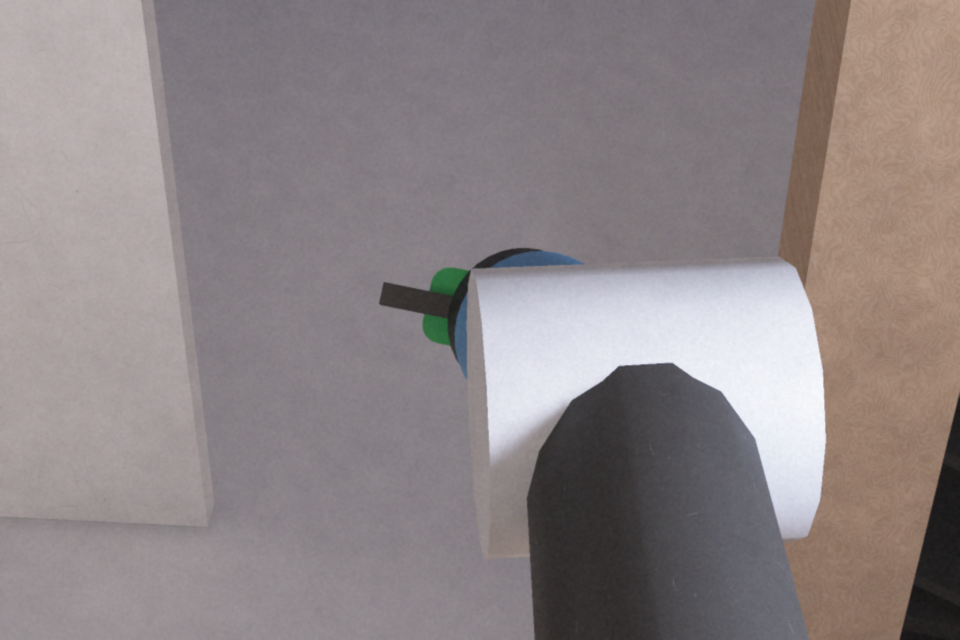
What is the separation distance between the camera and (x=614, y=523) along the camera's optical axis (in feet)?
1.36

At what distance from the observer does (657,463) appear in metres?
0.43

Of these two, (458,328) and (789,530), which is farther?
(458,328)

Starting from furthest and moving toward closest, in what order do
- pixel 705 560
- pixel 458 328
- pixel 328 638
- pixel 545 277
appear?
pixel 328 638 → pixel 458 328 → pixel 545 277 → pixel 705 560

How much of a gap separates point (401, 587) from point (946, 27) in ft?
3.67

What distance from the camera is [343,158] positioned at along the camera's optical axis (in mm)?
2733

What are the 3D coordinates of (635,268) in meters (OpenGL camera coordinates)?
(0.047, 0.016, -0.504)

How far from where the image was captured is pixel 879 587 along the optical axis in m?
1.37

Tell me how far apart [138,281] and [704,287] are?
1.40m

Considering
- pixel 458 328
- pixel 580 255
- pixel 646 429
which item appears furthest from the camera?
pixel 580 255

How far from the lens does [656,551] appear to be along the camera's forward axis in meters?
0.40

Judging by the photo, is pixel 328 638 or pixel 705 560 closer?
pixel 705 560

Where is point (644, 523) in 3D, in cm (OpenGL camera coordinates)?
(4.1, -5.0, -40.9)

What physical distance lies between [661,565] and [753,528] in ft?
0.11

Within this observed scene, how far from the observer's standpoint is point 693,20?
10.276 feet

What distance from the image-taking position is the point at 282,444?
7.136 feet

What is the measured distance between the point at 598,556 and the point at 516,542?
3.28 inches

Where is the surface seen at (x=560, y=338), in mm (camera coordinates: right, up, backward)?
(23, -5, -475)

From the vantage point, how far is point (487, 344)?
1.551 feet

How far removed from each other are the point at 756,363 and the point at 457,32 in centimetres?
267.1

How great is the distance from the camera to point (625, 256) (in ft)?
8.27

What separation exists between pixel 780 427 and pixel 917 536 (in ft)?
2.98

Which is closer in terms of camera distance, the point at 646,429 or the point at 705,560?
the point at 705,560
